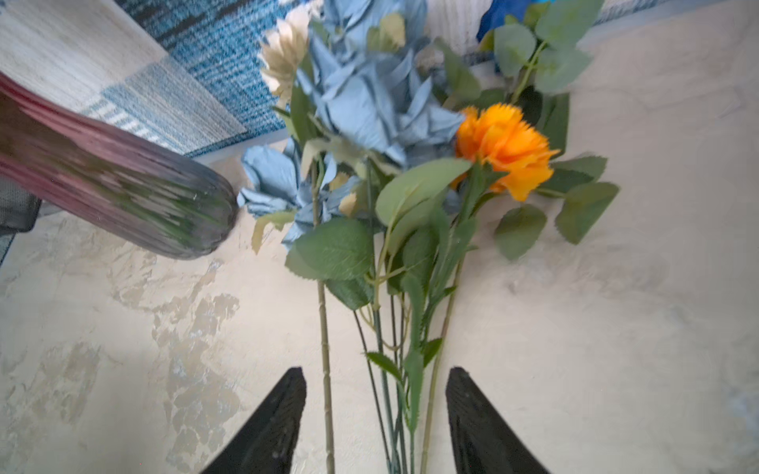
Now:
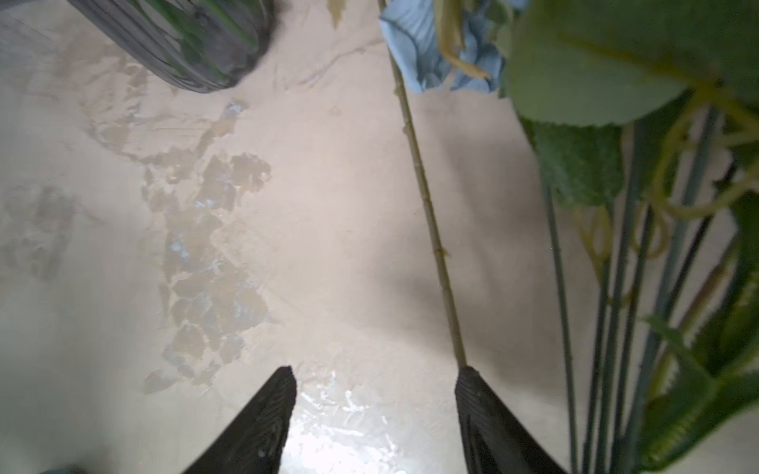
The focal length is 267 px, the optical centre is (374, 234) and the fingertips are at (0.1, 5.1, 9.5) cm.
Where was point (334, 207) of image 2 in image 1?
[278, 320]
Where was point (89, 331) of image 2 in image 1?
[107, 456]
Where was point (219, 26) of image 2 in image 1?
[202, 223]
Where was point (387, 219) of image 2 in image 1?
[309, 321]
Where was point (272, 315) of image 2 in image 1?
[243, 404]
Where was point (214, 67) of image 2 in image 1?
[200, 244]
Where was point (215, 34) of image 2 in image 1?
[198, 228]
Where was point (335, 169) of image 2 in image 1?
[277, 295]
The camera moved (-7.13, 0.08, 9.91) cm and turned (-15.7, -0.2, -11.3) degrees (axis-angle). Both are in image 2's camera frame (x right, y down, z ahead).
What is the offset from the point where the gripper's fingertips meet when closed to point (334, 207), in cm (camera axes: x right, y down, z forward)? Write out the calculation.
Same point in image 1: (278, 320)
Lens distortion: small
With the camera's turn undone = (278, 320) rotated by (15.7, 0.2, 11.3) degrees = (275, 225)
Parallax in x = 275 - 334 = -59 px
Pixels from centre = 275 - 374 = -99 px
Depth = (focal length * move right - pixels from centre * move ahead) / parallax = (267 * (-7.13) - (-99) * 9.91) / (-59) = (-1903.71 - (-981.09)) / (-59) = -922.62 / (-59) = 15.6 cm
Right of the camera = (x - centre x) * depth / focal length = (334 - 374) * 15.6 / 267 = -2.3 cm
Down from the camera = (y - centre y) * depth / focal length = (207 - 234) * 15.6 / 267 = -1.6 cm
From the fingertips = (right, down, depth) - fingertips = (-2.3, -1.6, 15.6) - (0.1, 5.1, 9.5) = (-2.4, -6.7, 6.1) cm
Between the fingers? no
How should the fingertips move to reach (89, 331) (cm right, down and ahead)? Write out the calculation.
Same point in image 1: (107, 456)
Lens distortion: small
With the camera's turn undone = (107, 456) rotated by (15.7, 0.2, 11.3) degrees = (119, 308)
Parallax in x = 119 - 89 = 30 px
Pixels from centre = 119 - 374 = -255 px
Depth = (focal length * move right - pixels from centre * move ahead) / parallax = (267 * (-7.13) - (-255) * 9.91) / 30 = (-1903.71 - (-2527.05)) / 30 = 623.34 / 30 = 20.8 cm
Right of the camera: about -22.3 cm
Down from the camera: about 7.0 cm
From the fingertips = (right, down, depth) - fingertips = (-22.3, 7.0, 20.8) - (0.1, 5.1, 9.5) = (-22.4, 1.9, 11.3) cm
Between the fingers? no
